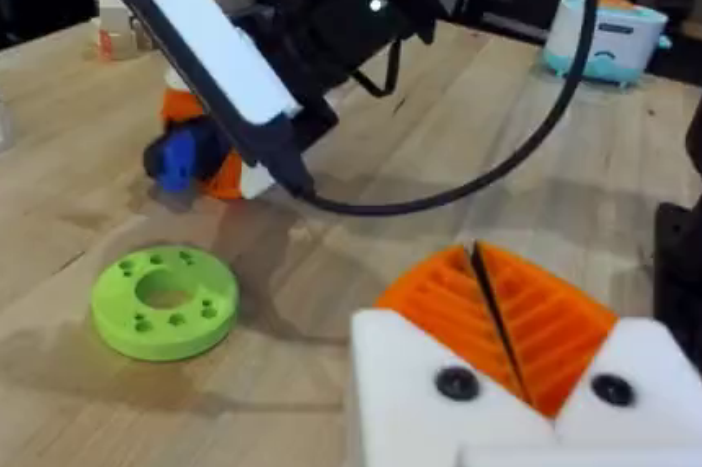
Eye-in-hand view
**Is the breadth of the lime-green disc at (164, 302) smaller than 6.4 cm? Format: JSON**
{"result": false}

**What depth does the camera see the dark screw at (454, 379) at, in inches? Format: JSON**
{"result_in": 4.6}

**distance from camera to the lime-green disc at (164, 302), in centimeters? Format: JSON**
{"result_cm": 38.3}

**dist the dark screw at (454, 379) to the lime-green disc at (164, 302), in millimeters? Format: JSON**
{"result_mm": 297}

